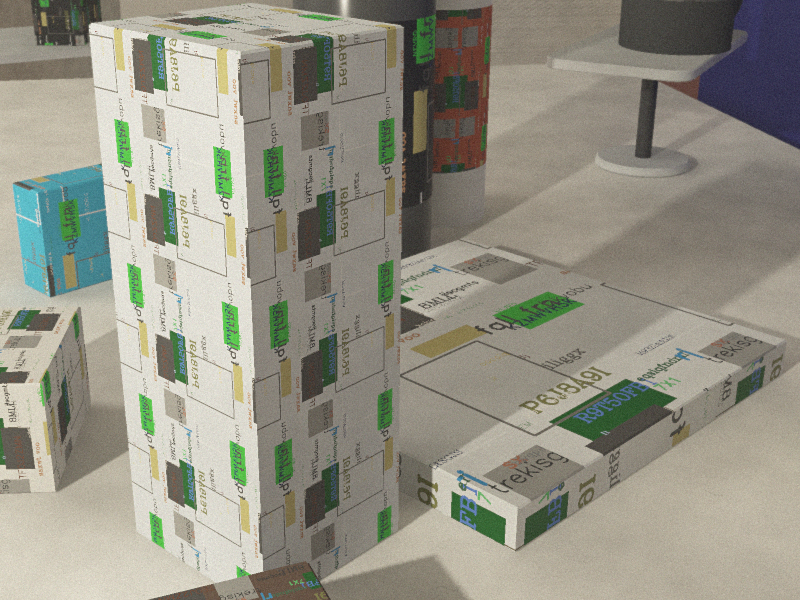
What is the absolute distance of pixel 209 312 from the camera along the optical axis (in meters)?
0.366

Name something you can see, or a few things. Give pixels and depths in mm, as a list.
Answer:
- box (549, 385): 519 mm

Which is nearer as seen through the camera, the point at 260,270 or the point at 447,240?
the point at 260,270

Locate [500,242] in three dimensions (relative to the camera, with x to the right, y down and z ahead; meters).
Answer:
(0.068, -0.039, 0.762)

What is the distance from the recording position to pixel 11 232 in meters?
0.771

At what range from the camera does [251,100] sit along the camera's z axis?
0.328 m

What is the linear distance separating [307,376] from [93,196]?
0.335 meters

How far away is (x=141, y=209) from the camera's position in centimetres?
37.6

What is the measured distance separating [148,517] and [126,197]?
0.425ft

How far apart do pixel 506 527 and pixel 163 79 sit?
0.211 meters

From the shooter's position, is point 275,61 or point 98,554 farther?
point 98,554

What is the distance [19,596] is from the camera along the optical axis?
1.327 ft

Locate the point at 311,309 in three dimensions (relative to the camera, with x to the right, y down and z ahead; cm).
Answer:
(-2.9, 0.3, 37.1)

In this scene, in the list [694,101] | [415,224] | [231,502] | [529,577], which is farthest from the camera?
[694,101]

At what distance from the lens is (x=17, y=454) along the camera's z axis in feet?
1.507

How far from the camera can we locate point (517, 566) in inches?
16.70

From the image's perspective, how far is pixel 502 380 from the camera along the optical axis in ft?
1.718

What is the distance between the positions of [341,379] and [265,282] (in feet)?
0.187
